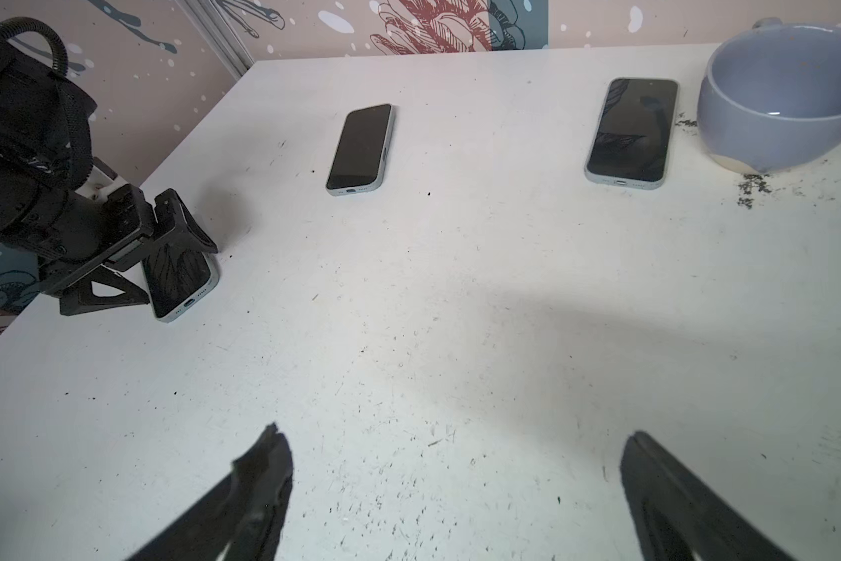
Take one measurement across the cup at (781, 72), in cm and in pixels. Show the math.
Physical span ≈ 12.3 cm
Edges: (753, 26), (829, 150)
Apparent span = √((829 - 753)² + (150 - 26)²) = 145 px
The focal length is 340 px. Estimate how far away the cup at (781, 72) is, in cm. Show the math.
Distance = focal length × physical span / apparent span = 340 × 12.3 / 145 = 28.8 cm
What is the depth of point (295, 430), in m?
0.287
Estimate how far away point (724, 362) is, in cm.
24.3
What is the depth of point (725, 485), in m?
0.210
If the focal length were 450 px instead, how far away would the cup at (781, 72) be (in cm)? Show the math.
Distance = focal length × physical span / apparent span = 450 × 12.3 / 145 = 38.2 cm
